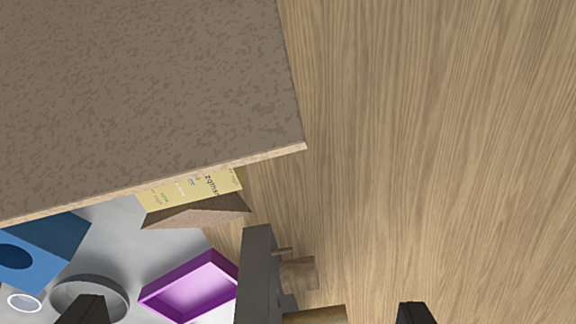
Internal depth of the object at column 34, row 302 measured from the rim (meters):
0.012
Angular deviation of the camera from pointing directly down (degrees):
35
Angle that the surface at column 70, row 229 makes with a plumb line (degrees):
0
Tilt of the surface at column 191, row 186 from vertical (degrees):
90
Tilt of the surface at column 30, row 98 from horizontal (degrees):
64
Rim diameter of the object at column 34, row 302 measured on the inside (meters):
0.034
